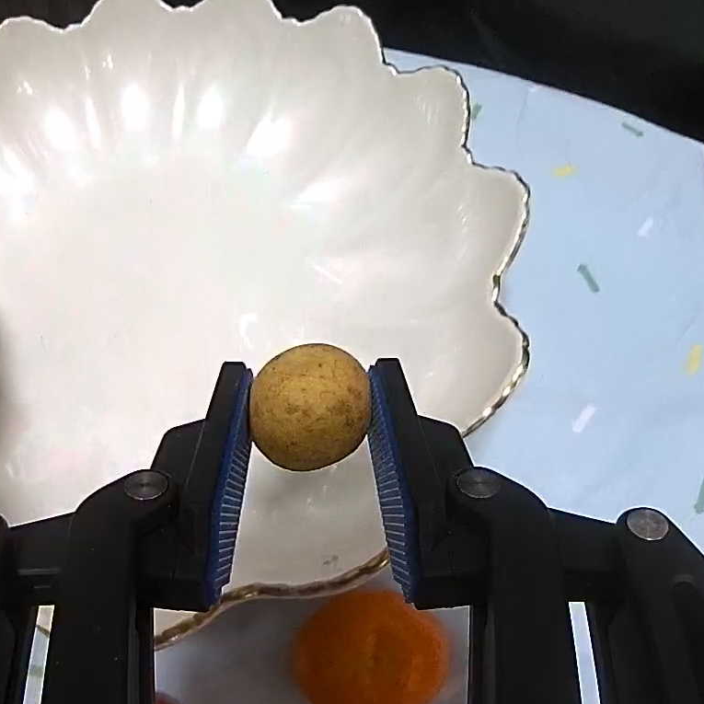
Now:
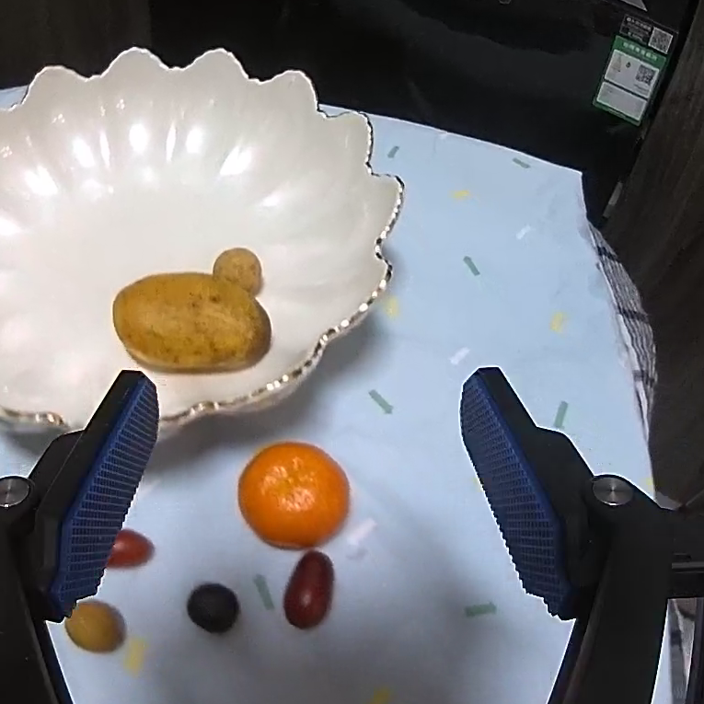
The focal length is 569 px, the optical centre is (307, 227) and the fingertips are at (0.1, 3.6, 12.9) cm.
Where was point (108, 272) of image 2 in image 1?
[96, 304]
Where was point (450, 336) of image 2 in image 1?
[568, 384]
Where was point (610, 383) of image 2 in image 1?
out of view
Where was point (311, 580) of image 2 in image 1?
out of view
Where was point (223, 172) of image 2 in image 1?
[250, 150]
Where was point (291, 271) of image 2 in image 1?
[352, 301]
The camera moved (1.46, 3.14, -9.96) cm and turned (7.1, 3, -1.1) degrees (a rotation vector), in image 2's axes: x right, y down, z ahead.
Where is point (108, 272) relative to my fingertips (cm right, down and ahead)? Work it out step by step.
In image 1: (96, 304)
Lens distortion: small
With the camera's turn undone = (96, 304) rotated by (-7.1, -3, 1.1) degrees = (53, 375)
Shift in y = 375 - 272 = 103 px
Pixels from centre = 375 - 227 = 148 px
Depth = (focal length * move down - pixels from centre * move ahead) / shift = (569 * 3.14 - 148 * (-9.96)) / 103 = (1786.66 - (-1474.08)) / 103 = 3260.74 / 103 = 31.7 cm
Right of the camera ~ -11.7 cm
Down from the camera ~ 2.7 cm
Offset = (right, down, depth) - fingertips = (-11.7, 2.7, 31.7) - (0.1, 3.6, 12.9) = (-11.8, -0.9, 18.8) cm
Would closing now pinch that exact spot? no
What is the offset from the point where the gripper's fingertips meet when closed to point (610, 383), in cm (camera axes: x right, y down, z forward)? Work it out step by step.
In image 1: out of view, so can't triangulate
Estimated depth ~ 26.5 cm
Right of the camera ~ 16.2 cm
Down from the camera ~ 8.3 cm
Offset = (right, down, depth) - fingertips = (16.2, 8.3, 26.5) - (0.1, 3.6, 12.9) = (16.1, 4.7, 13.6) cm
Would closing now pinch that exact spot? no
